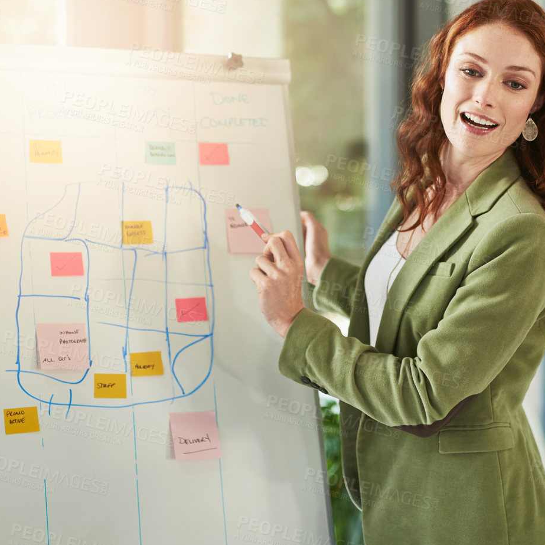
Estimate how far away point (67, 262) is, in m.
1.366
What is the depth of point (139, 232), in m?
1.438
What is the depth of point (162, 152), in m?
1.498
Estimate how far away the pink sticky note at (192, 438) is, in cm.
141.1
